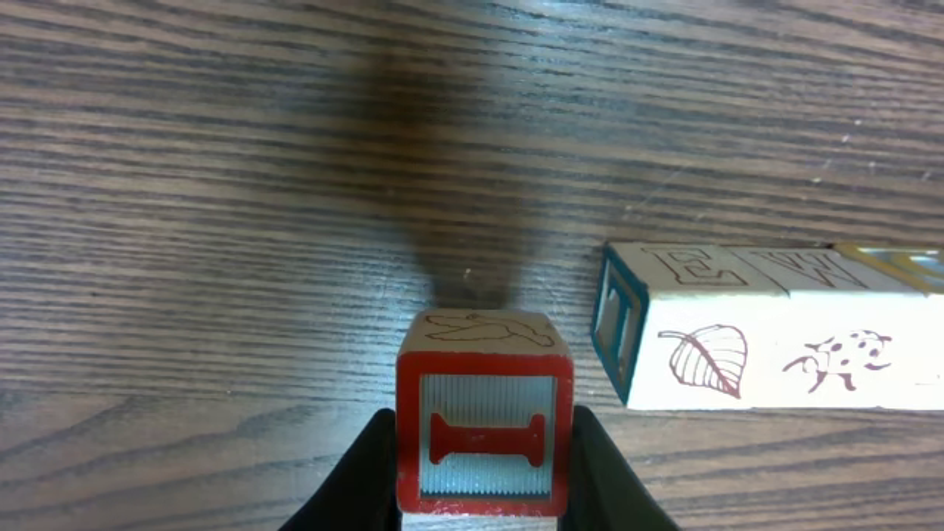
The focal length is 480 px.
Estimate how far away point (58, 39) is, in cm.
9.7
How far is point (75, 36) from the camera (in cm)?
9.7
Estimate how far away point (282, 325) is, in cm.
12.7
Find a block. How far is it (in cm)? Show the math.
Location: (483, 362)
Edges: (397, 410), (571, 414)
Span in pixels = sqrt((571 - 397)**2 + (414 - 410)**2) = 174 px
Physical span ~ 3.0 cm
Depth = focal length * physical span / span in pixels = 480 * 3.0 / 174 = 8.3 cm
